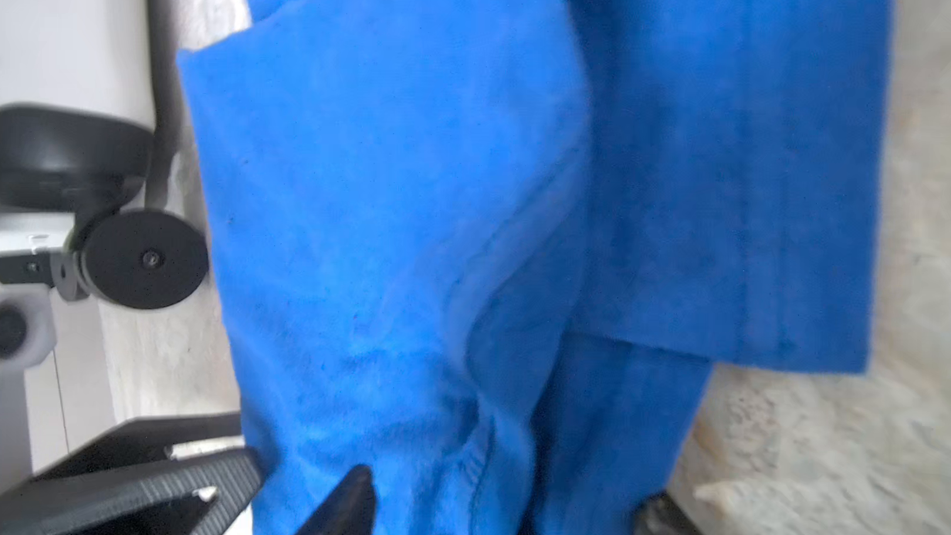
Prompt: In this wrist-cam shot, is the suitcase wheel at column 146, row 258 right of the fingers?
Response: No

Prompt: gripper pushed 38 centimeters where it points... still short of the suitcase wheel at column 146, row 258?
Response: No

